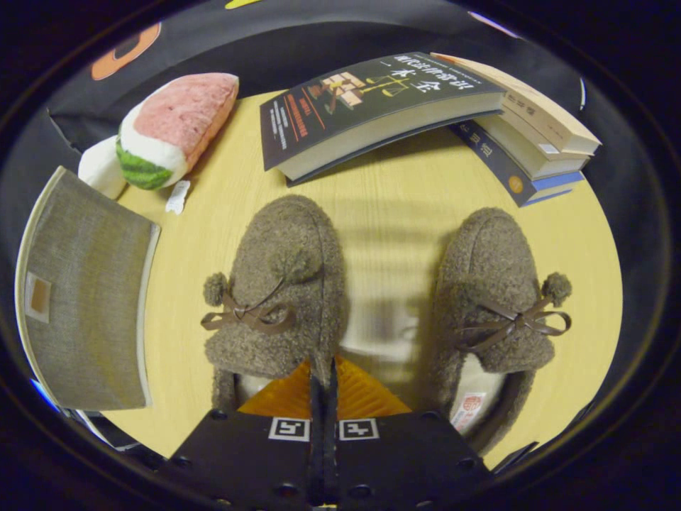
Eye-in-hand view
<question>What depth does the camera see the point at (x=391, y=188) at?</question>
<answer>21.5 cm.</answer>
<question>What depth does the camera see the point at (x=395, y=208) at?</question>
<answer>20.5 cm.</answer>
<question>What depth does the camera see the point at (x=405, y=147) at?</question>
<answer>24.2 cm.</answer>
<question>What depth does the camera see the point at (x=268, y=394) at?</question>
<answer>8.5 cm.</answer>
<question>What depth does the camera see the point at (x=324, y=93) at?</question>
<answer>19.3 cm.</answer>
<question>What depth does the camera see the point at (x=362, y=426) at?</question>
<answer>5.8 cm.</answer>
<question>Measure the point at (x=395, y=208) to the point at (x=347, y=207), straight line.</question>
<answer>4.5 cm.</answer>
